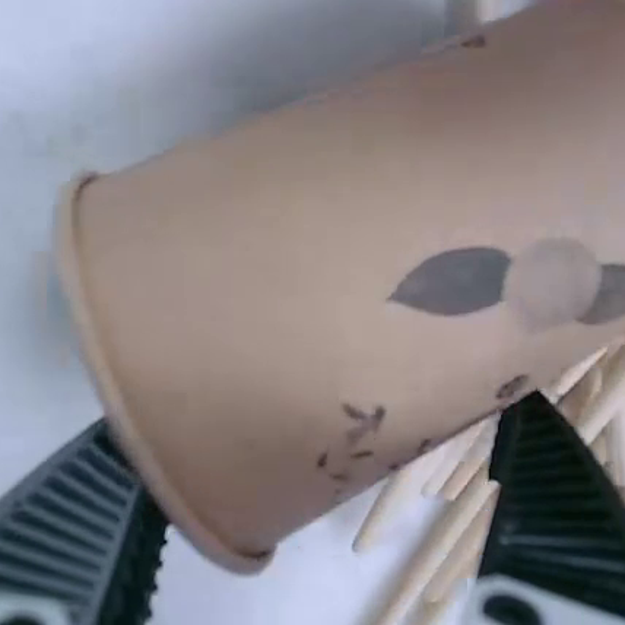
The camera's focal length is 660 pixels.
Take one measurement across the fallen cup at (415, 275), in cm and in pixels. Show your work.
True size: about 5.6 cm
Endpoints: (344, 87), (472, 424)
Size in pixels = sqrt((472 - 344)^2 + (424 - 87)^2) = 360 px
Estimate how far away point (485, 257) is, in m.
0.091
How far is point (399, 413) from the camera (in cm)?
9.5
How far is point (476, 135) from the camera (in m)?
0.093
